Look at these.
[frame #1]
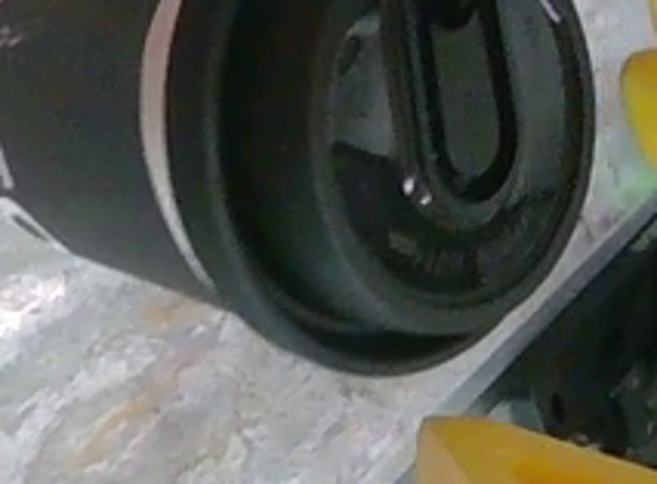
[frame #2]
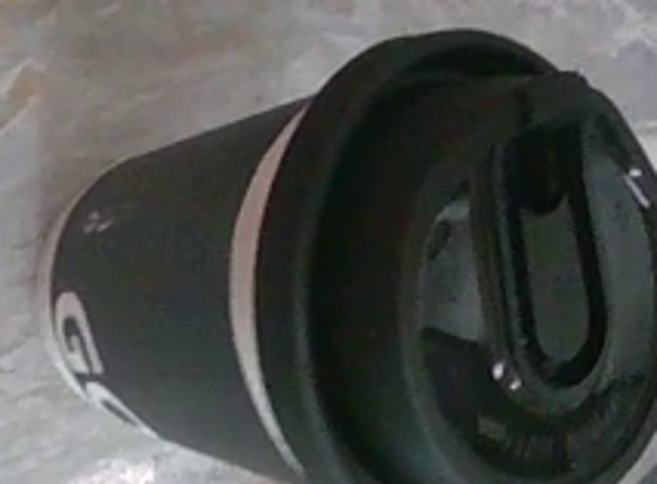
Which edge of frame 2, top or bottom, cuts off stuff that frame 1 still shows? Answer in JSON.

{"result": "bottom"}

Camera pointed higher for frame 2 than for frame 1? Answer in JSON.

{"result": "yes"}

